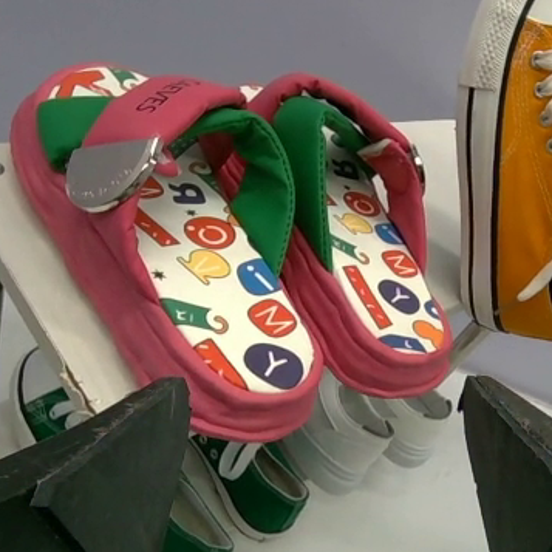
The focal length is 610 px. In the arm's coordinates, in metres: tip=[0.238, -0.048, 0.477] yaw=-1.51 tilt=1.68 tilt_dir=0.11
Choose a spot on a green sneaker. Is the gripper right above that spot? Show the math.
Green sneaker: pixel (263, 501)
Spot straight below the gripper: below the image
Offset right in the image ~ 0.093 m
Offset up in the image ~ 0.166 m
Image right, in the arm's axes = (cos(yaw), sin(yaw)) = (cos(-1.51), sin(-1.51)) = (0.061, -0.998)
Image up, in the arm's axes = (-sin(yaw), cos(yaw)) = (0.998, 0.061)
Move = offset right * image right + offset up * image up = 0.093 * (0.061, -0.998) + 0.166 * (0.998, 0.061) = (0.171, -0.083) m
New position = tip + move = (0.238, -0.048) + (0.171, -0.083) = (0.409, -0.131) m
Length of the move = sqrt(0.171**2 + (-0.083)**2) = 0.190 m
Lined up (within 0.02 m)? 0.190 >= 0.02, so no
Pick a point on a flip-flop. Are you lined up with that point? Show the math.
Flip-flop: pixel (184, 289)
Spot straight below the gripper: below the image
Offset right in the image ~ -0.034 m
Offset up in the image ~ 0.103 m
Image right, in the arm's axes = (cos(yaw), sin(yaw)) = (cos(-1.51), sin(-1.51)) = (0.061, -0.998)
Image up, in the arm's axes = (-sin(yaw), cos(yaw)) = (0.998, 0.061)
Move = offset right * image right + offset up * image up = -0.034 * (0.061, -0.998) + 0.103 * (0.998, 0.061) = (0.101, 0.040) m
New position = tip + move = (0.238, -0.048) + (0.101, 0.040) = (0.339, -0.008) m
Length of the move = sqrt(0.101**2 + 0.040**2) = 0.109 m
Lined up (within 0.02 m)? 0.109 >= 0.02, so no
